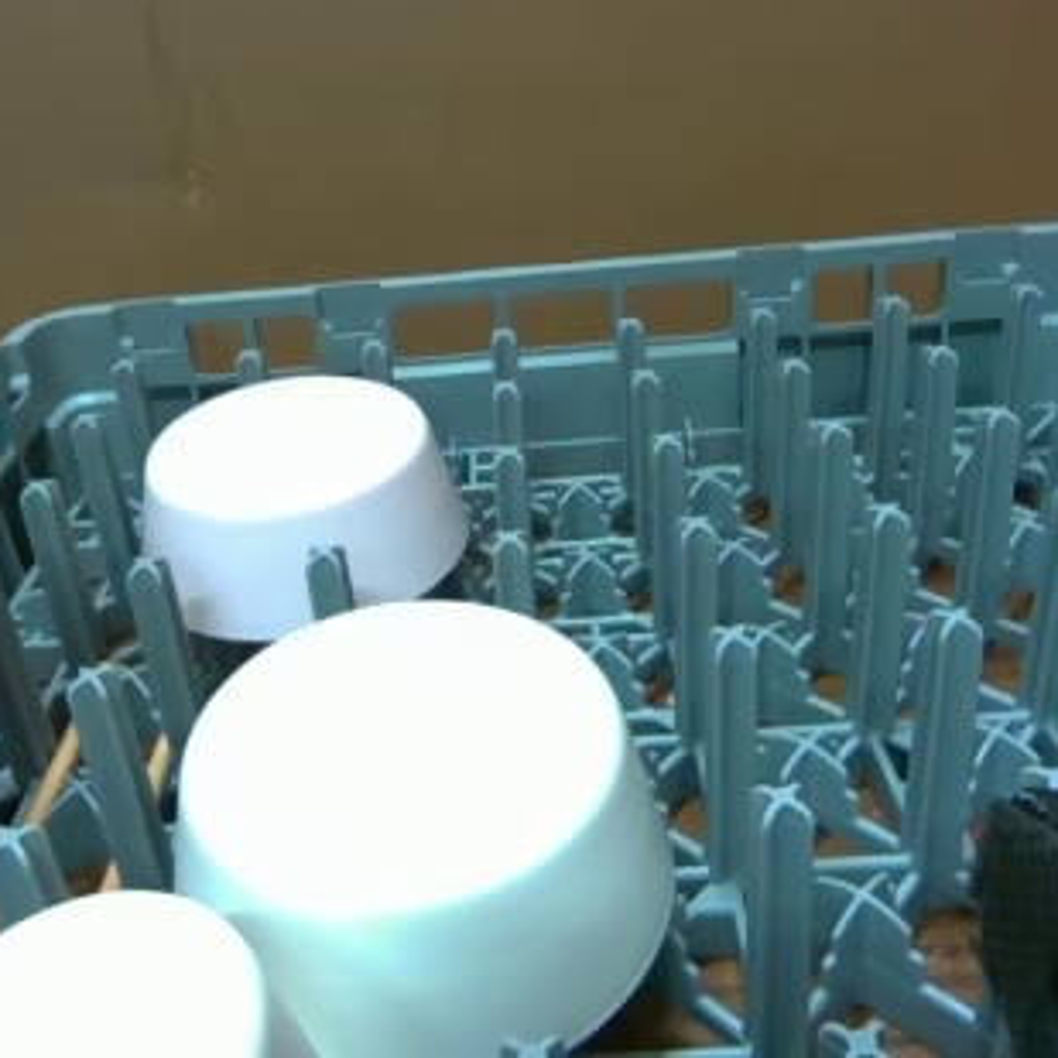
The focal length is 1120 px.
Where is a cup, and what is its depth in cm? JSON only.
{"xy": [419, 833], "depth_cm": 21.3}
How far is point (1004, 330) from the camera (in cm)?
48.8
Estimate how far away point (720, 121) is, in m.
0.567
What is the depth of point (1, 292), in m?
0.607
